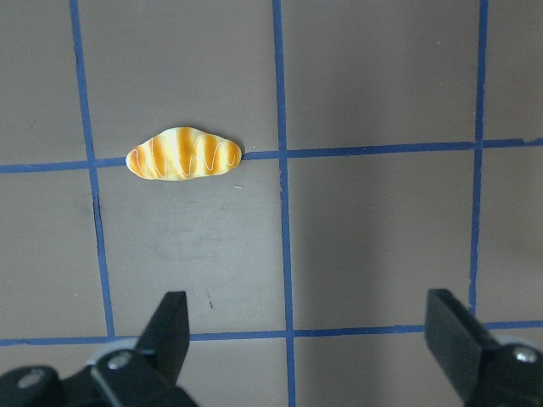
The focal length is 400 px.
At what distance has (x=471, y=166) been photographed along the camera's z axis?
49.2cm

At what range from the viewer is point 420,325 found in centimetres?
52.9

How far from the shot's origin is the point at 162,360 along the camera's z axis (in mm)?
112

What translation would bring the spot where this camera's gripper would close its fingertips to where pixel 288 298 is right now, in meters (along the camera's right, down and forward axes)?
(0.001, 0.088, 0.366)

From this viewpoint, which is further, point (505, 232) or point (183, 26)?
point (505, 232)

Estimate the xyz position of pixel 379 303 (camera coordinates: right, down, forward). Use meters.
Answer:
(0.134, 0.134, 0.525)

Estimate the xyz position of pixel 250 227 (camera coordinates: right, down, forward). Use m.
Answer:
(-0.036, 0.033, 0.510)

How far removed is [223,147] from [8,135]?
0.897 feet

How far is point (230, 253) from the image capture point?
517mm

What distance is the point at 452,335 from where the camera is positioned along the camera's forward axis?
123 mm

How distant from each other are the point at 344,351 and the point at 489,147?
0.323 metres

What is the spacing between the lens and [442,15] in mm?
463

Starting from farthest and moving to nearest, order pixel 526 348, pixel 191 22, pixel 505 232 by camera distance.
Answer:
pixel 505 232 > pixel 191 22 > pixel 526 348

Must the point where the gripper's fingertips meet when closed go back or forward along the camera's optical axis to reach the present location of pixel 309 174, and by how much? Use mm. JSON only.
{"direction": "forward", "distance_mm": 338}

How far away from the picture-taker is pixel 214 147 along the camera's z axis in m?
0.473

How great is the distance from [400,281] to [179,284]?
0.291 metres

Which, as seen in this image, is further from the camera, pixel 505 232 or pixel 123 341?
pixel 123 341

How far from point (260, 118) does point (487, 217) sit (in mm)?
313

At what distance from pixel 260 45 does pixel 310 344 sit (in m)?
0.390

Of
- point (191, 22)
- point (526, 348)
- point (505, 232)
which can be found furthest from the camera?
point (505, 232)

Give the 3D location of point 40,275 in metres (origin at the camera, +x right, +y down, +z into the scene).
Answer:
(-0.317, 0.097, 0.526)

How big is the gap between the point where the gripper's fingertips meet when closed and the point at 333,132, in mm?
356

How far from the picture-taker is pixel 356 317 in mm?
528

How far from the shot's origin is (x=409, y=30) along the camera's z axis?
46.6 cm

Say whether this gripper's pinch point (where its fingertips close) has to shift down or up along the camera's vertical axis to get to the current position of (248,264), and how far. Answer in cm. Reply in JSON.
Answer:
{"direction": "down", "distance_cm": 4.4}

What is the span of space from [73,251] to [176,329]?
0.460m
